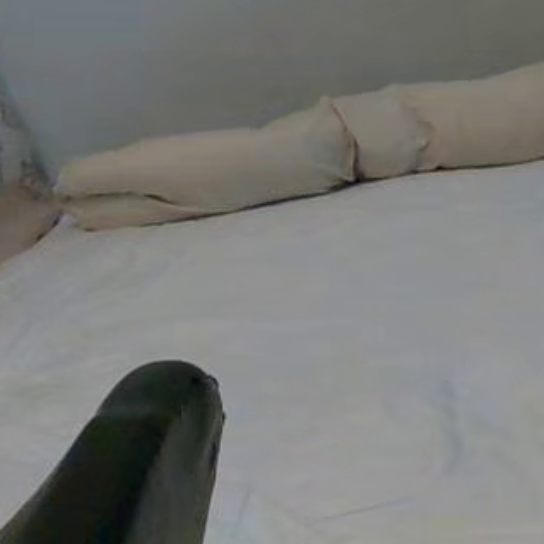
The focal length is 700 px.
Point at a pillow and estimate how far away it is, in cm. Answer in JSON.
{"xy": [296, 141], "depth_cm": 107.3}
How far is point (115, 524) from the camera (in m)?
0.064
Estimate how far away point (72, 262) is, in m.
0.987
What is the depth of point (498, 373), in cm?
50.8
